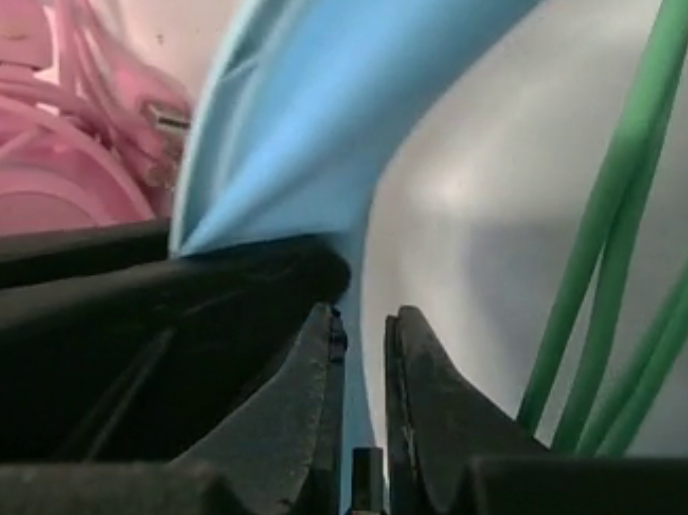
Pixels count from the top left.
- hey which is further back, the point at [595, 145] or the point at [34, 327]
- the point at [595, 145]
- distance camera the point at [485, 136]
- 17.3 centimetres
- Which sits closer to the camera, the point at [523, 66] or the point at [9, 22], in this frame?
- the point at [523, 66]
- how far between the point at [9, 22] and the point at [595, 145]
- 19.2 centimetres
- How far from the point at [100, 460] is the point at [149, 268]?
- 3.3 centimetres
